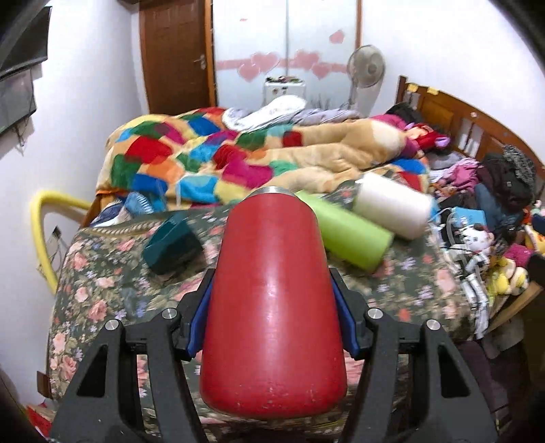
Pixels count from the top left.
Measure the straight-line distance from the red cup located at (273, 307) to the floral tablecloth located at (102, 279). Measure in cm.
43.3 centimeters.
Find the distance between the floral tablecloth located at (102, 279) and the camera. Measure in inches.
12.2 inches.
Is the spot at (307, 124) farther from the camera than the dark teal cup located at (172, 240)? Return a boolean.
True
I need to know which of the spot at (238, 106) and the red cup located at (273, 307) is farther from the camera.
The spot at (238, 106).
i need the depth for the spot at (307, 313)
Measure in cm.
7.4 centimeters.
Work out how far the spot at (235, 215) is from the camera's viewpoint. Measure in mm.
120 millimeters.
